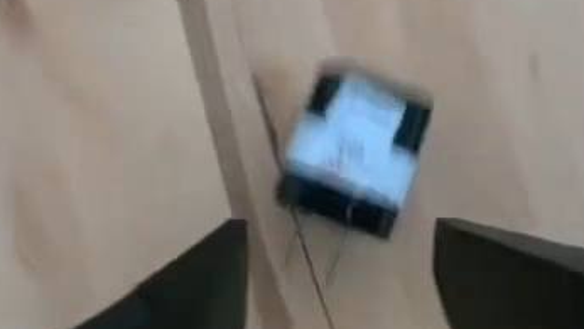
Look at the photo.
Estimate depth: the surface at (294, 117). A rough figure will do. Approximately 17 centimeters.
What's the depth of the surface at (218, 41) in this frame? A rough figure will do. Approximately 17 centimeters.
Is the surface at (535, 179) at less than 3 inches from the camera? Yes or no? No.
